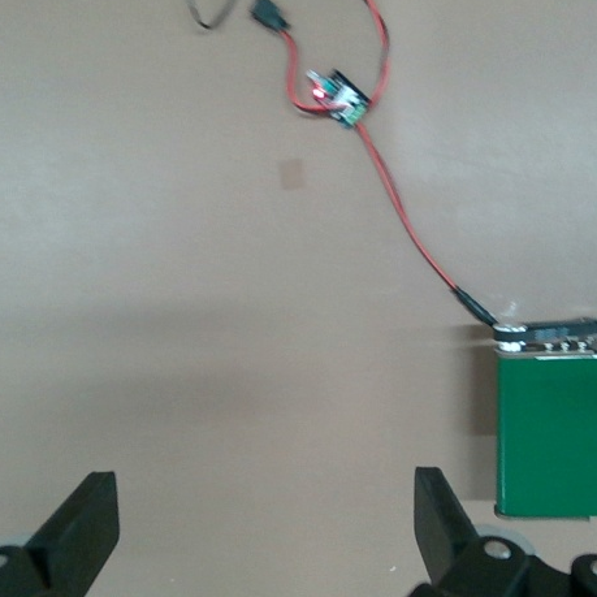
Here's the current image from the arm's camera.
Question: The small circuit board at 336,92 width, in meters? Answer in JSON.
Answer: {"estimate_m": 0.033}

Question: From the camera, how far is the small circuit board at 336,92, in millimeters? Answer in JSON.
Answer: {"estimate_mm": 490}

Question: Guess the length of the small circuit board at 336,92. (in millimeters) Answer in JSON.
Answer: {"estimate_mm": 68}

